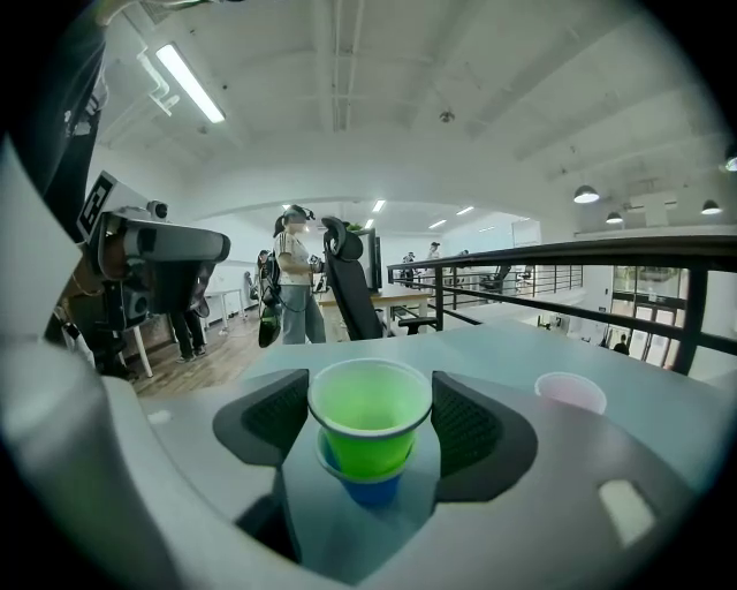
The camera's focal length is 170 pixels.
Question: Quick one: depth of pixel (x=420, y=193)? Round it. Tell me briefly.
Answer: The depth of pixel (x=420, y=193) is 2.8 m.

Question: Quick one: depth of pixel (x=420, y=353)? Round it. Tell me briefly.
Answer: The depth of pixel (x=420, y=353) is 0.4 m.

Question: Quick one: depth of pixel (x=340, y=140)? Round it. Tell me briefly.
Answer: The depth of pixel (x=340, y=140) is 2.4 m.

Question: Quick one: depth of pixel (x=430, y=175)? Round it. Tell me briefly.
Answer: The depth of pixel (x=430, y=175) is 2.7 m.

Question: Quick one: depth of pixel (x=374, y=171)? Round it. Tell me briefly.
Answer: The depth of pixel (x=374, y=171) is 2.6 m.

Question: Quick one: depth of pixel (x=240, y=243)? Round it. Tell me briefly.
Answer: The depth of pixel (x=240, y=243) is 4.5 m.

